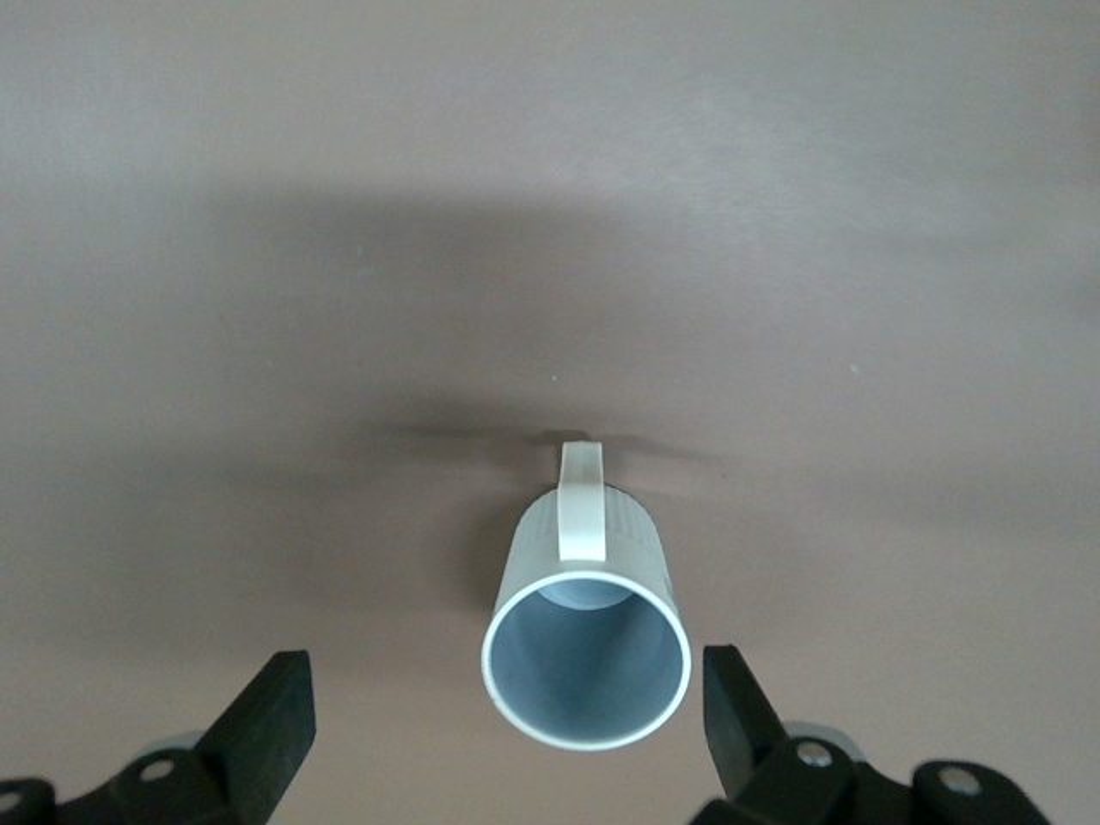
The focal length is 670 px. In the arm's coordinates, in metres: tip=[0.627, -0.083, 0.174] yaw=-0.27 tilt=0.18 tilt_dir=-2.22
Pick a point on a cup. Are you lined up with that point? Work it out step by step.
Cup: at (581, 640)
Where the gripper would land: (552, 435)
Offset right in the picture: about 0.015 m
Offset up in the picture: about -0.100 m
Picture right, in the arm's axes = (cos(yaw), sin(yaw)) = (cos(-0.27), sin(-0.27)) = (0.964, -0.267)
Picture up, in the arm's axes = (-sin(yaw), cos(yaw)) = (0.267, 0.964)
Move = offset right * picture right + offset up * picture up = 0.015 * (0.964, -0.267) + (-0.100) * (0.267, 0.964) = (-0.012, -0.100) m
New position = tip + move = (0.627, -0.083) + (-0.012, -0.100) = (0.615, -0.183) m
Distance to move = sqrt((-0.012)^2 + (-0.100)^2) = 0.101 m
Lined up (within 0.02 m)? 0.101 >= 0.02, so no
